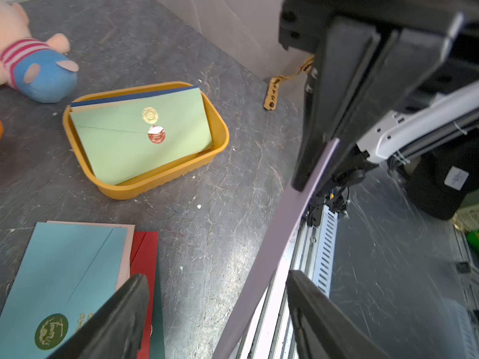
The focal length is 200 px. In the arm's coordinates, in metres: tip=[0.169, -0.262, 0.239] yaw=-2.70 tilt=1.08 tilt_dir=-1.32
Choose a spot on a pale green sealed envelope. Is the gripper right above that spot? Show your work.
Pale green sealed envelope: at (123, 145)
Where the gripper would land: (161, 303)
Offset right in the image ≈ -0.093 m
Offset up in the image ≈ 0.198 m
Image right, in the arm's axes = (cos(yaw), sin(yaw)) = (cos(-2.70), sin(-2.70)) = (-0.904, -0.427)
Image up, in the arm's axes = (-sin(yaw), cos(yaw)) = (0.427, -0.904)
Move = offset right · image right + offset up · image up = -0.093 · (-0.904, -0.427) + 0.198 · (0.427, -0.904) = (0.169, -0.139) m
New position = tip + move = (0.169, -0.262) + (0.169, -0.139) = (0.338, -0.401) m
Distance to move = √(0.169² + (-0.139)²) = 0.219 m
Lined up (within 0.02 m)? 0.219 ≥ 0.02, so no
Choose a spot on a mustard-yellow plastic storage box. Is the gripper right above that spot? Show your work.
Mustard-yellow plastic storage box: at (129, 190)
Where the gripper would land: (161, 303)
Offset right in the image ≈ -0.067 m
Offset up in the image ≈ 0.122 m
Image right, in the arm's axes = (cos(yaw), sin(yaw)) = (cos(-2.70), sin(-2.70)) = (-0.904, -0.427)
Image up, in the arm's axes = (-sin(yaw), cos(yaw)) = (0.427, -0.904)
Move = offset right · image right + offset up · image up = -0.067 · (-0.904, -0.427) + 0.122 · (0.427, -0.904) = (0.113, -0.082) m
New position = tip + move = (0.169, -0.262) + (0.113, -0.082) = (0.282, -0.344) m
Distance to move = √(0.113² + (-0.082)²) = 0.140 m
Lined up (within 0.02 m)? 0.140 ≥ 0.02, so no
